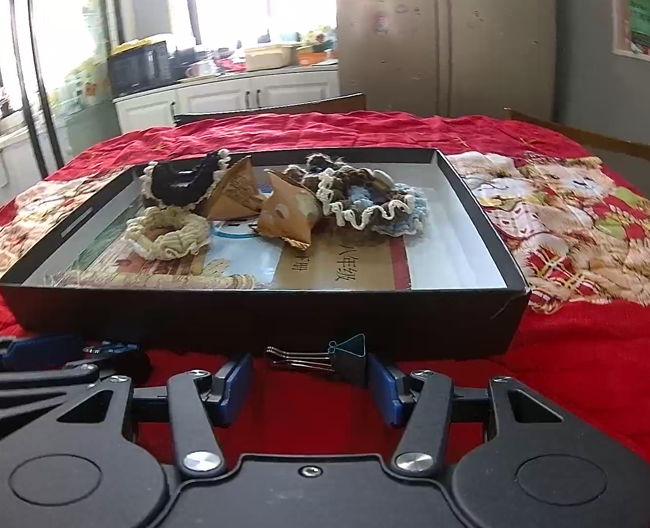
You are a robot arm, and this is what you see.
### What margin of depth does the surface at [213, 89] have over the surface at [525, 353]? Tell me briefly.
1539 millimetres farther.

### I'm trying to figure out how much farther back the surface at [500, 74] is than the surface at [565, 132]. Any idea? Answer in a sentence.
It's 531 millimetres deeper.

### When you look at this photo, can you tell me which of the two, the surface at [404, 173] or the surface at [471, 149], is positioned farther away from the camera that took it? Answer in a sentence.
The farther one is the surface at [471, 149].

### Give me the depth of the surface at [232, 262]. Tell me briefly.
About 239 millimetres from the camera.

